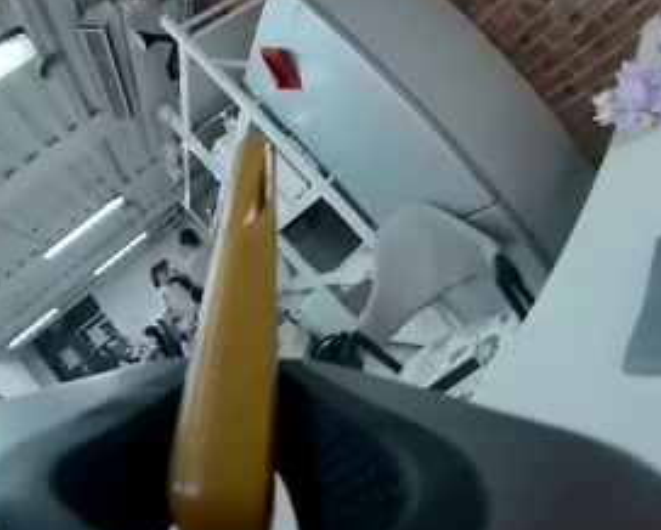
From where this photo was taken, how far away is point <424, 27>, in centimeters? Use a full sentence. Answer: Point <424, 27> is at a depth of 103.0 centimeters.
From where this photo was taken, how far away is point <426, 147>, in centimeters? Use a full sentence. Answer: Point <426, 147> is at a depth of 100.7 centimeters.
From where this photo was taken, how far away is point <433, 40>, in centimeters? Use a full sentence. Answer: Point <433, 40> is at a depth of 103.5 centimeters.
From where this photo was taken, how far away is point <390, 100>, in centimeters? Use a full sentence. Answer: Point <390, 100> is at a depth of 96.0 centimeters.
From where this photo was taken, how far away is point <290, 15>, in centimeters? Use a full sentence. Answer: Point <290, 15> is at a depth of 91.5 centimeters.
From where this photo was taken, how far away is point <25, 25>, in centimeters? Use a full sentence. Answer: Point <25, 25> is at a depth of 123.1 centimeters.
